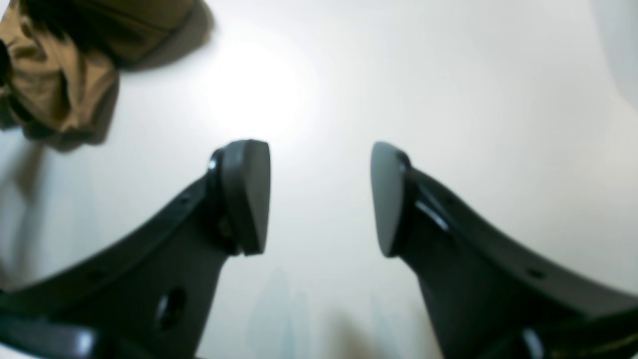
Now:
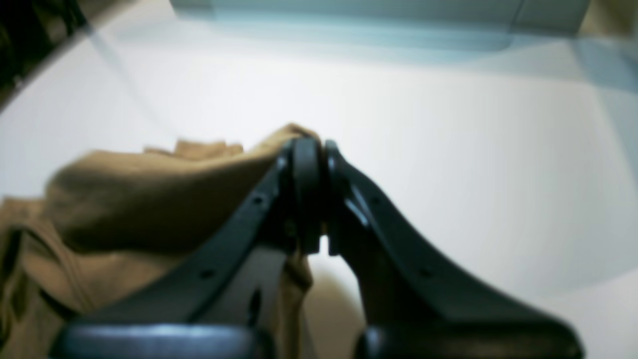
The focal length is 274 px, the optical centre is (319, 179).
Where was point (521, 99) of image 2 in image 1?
out of view
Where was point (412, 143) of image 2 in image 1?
out of view
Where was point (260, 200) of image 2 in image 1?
on the gripper
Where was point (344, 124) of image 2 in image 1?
out of view
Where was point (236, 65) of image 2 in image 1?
out of view
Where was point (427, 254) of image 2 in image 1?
on the gripper
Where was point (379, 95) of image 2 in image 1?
out of view
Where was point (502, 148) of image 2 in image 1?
out of view
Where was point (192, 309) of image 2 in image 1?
on the gripper
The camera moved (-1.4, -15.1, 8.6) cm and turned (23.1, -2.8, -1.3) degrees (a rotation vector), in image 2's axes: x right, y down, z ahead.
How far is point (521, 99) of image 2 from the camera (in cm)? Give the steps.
Match in image 1: out of view, so can't triangulate
Depth by eye: about 34.0 cm
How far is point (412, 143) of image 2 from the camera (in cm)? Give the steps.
Match in image 1: out of view, so can't triangulate
Depth by eye: about 30.5 cm
